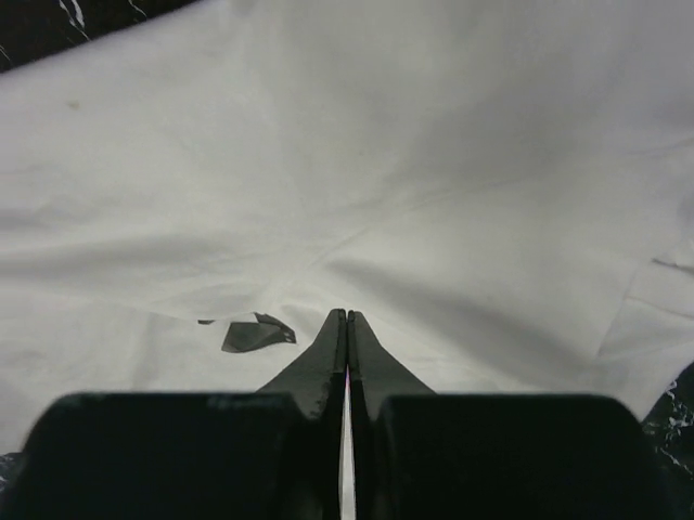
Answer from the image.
Prompt: Does the end effector need a leftward or rightward shift to align with the white fabric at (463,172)?
Response: right

Prompt: Need depth of the white fabric from the camera. (Unit: centimeters) Digits only.
Response: 17.7

